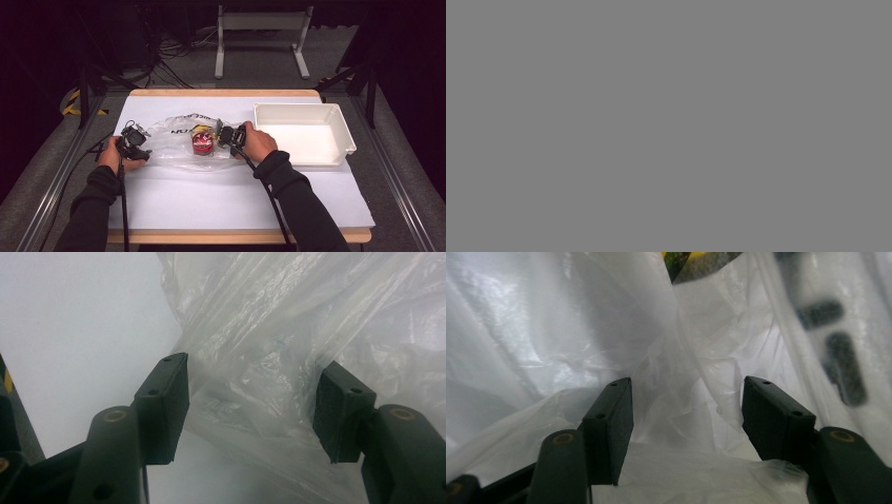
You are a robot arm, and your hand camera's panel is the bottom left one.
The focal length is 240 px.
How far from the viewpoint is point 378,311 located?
0.322 ft

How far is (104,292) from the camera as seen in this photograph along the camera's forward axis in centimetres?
15.1

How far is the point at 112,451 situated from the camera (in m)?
0.06

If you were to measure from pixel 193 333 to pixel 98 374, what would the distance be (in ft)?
0.21

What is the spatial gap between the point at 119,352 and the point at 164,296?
1.65 inches

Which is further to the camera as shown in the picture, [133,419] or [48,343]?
[48,343]

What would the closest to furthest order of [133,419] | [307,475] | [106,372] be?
[133,419] < [307,475] < [106,372]

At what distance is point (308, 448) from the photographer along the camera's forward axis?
105mm

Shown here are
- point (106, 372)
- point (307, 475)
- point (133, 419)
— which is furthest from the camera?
point (106, 372)

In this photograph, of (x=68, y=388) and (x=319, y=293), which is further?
(x=68, y=388)

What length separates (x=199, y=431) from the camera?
128 millimetres

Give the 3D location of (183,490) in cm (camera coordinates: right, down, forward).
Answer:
(-2.2, 6.2, 13.5)

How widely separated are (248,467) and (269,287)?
0.09 meters

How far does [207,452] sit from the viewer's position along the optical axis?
0.414 feet

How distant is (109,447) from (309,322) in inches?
3.59

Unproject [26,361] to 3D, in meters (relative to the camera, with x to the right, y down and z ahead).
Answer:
(-0.129, -0.011, 0.162)

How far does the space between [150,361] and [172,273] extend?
4.9 cm

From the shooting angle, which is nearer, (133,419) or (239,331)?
(133,419)

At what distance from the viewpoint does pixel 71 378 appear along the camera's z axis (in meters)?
0.15

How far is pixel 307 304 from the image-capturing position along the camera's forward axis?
0.350ft

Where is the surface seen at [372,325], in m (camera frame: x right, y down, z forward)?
(0.062, -0.022, 0.099)

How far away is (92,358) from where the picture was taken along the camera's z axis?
0.483 feet
